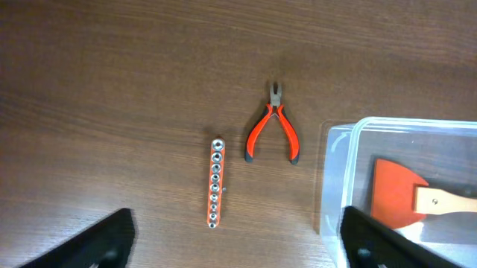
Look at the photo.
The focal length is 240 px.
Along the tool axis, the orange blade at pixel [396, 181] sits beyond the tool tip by 20 cm.
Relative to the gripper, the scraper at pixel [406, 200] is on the right.
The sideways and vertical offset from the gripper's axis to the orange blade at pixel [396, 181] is 22 cm right and 13 cm down.
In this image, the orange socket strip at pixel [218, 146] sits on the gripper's left.
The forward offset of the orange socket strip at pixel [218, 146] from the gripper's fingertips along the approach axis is 21 cm.
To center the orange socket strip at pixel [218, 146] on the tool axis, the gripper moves 3 cm left and 8 cm down.
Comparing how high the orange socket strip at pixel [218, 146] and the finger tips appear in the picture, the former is higher.
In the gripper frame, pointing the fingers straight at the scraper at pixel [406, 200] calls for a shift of 23 cm right and 15 cm down.
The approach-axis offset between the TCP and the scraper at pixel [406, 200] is 18 cm.
